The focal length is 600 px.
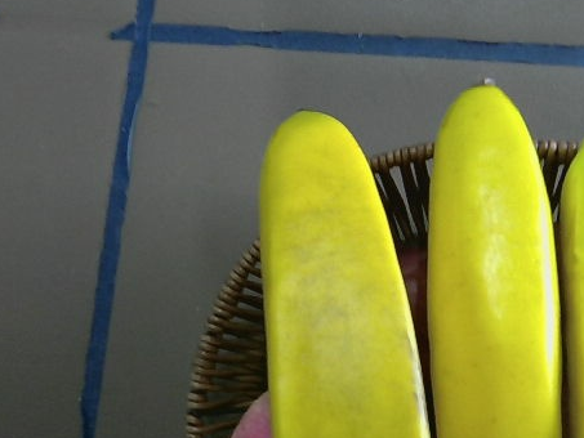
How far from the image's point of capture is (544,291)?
16.9 cm

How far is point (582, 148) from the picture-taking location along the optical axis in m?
0.20

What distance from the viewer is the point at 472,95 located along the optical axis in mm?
207

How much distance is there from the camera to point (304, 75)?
0.30 m

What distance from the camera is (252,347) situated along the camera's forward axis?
0.26 m

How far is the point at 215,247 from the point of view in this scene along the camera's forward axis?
0.975 ft

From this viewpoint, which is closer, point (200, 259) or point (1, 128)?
point (200, 259)

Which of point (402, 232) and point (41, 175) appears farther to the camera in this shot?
point (41, 175)

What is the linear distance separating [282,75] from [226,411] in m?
0.16

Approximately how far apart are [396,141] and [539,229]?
0.12m

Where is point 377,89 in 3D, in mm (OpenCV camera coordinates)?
(42, -63, 291)

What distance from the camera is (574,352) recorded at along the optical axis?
0.17 m

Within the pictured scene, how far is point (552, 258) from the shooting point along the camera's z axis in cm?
17.3

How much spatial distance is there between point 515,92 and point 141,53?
0.19 m

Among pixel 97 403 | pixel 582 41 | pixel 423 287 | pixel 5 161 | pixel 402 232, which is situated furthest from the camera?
pixel 5 161

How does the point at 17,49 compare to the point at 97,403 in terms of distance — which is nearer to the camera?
the point at 97,403

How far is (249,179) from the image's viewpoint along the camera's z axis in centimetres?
29.7

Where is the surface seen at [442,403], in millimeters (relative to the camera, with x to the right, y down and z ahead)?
(45, 55, 176)

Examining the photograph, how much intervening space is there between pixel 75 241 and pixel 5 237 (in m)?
0.04

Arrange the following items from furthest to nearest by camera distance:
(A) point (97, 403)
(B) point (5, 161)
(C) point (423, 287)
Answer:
(B) point (5, 161) → (A) point (97, 403) → (C) point (423, 287)

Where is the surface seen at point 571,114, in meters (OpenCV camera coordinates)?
(0.130, -0.049, 0.275)

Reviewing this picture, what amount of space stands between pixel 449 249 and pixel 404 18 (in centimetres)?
15.5

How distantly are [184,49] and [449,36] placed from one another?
0.13 meters
